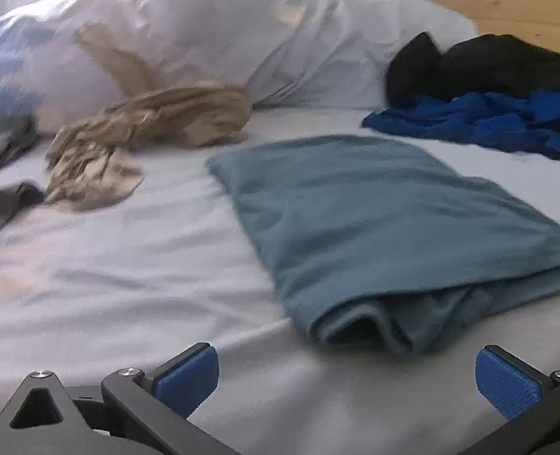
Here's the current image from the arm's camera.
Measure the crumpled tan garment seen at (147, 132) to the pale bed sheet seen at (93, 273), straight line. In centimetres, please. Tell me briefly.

Best guess: 32.4 cm.

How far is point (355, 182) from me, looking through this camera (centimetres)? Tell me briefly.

36.9 cm, roughly.

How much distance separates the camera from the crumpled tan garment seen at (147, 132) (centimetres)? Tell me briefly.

Around 55.0 cm.

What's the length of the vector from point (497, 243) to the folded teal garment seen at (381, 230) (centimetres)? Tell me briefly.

approx 9.0 cm

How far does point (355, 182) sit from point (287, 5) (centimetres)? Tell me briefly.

About 67.8 cm apart.

